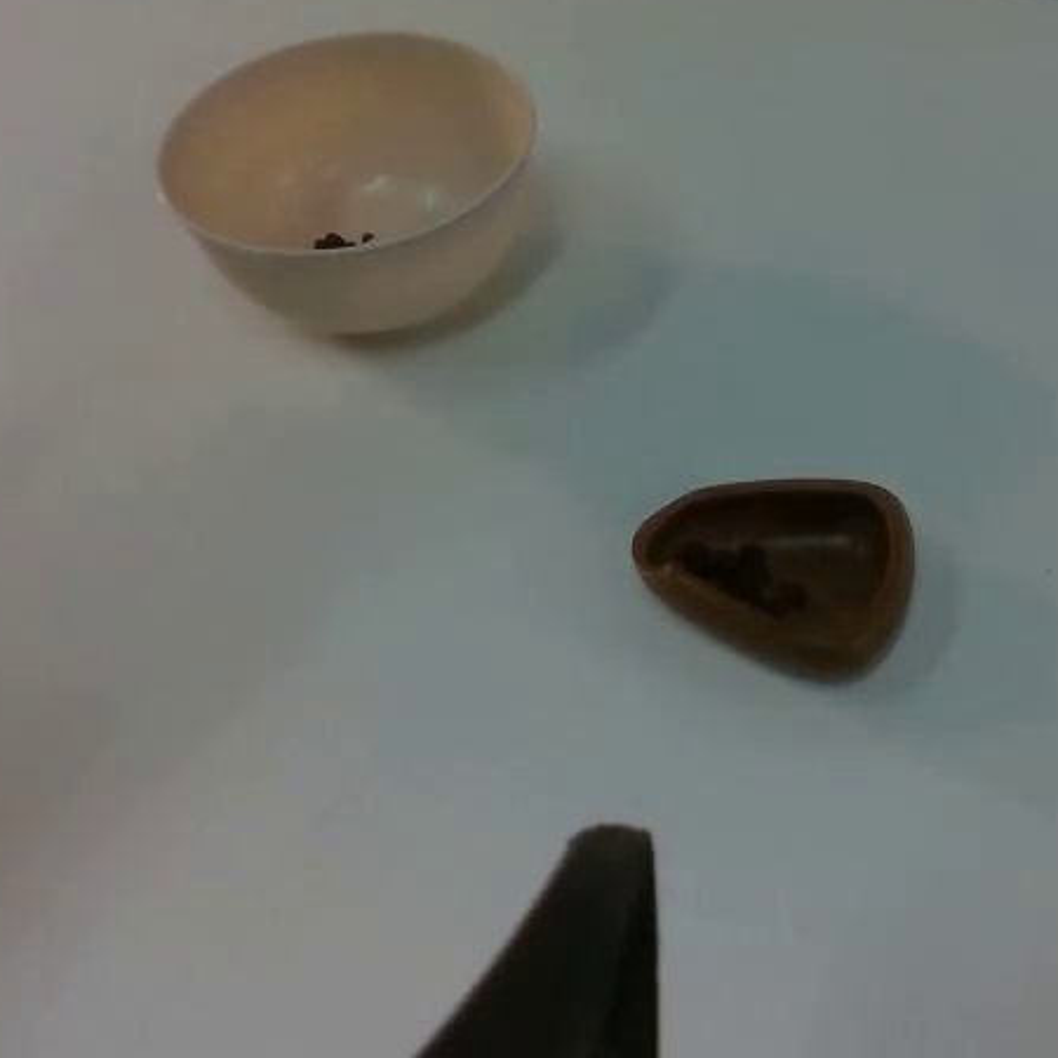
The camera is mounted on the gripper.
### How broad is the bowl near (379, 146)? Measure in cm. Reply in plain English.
Side to side, the width of the bowl near (379, 146) is about 13.7 cm.

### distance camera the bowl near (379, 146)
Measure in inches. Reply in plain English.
The bowl near (379, 146) sits 24.6 in from the camera.

